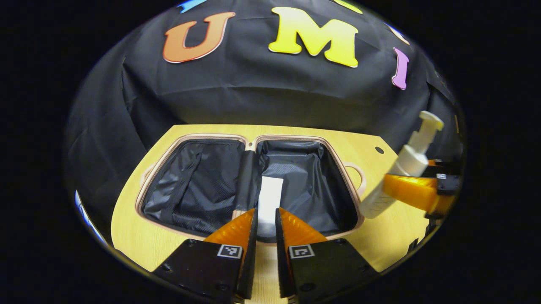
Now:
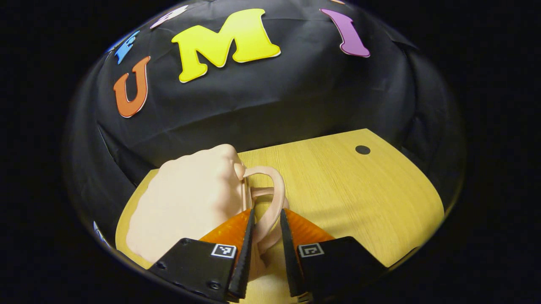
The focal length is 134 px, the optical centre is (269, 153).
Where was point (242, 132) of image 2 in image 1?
[303, 111]
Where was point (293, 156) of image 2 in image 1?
[337, 142]
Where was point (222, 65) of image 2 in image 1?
[314, 54]
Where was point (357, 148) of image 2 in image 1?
[376, 148]
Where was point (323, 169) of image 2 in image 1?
[357, 156]
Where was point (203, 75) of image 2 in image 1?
[294, 54]
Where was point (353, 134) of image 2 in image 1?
[373, 138]
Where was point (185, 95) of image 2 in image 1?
[268, 62]
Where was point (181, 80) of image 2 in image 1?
[271, 48]
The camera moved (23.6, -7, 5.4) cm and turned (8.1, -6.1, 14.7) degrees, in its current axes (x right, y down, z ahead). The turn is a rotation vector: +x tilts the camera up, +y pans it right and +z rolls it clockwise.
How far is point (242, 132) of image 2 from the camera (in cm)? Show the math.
Match in image 1: (303, 111)
Lens distortion: too large to triangulate
Depth ≈ 44.6 cm
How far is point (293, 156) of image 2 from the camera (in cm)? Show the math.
Match in image 1: (337, 142)
Lens distortion: too large to triangulate
Depth ≈ 41.8 cm
